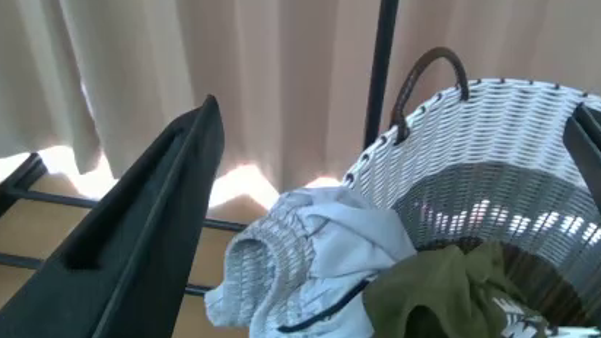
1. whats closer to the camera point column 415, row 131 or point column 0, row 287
point column 415, row 131
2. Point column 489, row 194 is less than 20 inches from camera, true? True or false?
false
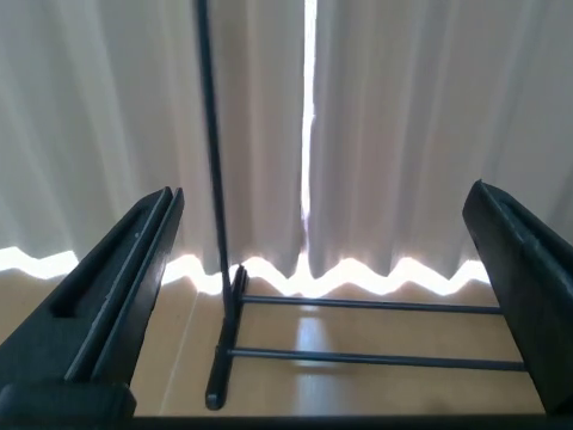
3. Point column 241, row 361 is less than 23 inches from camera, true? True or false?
false
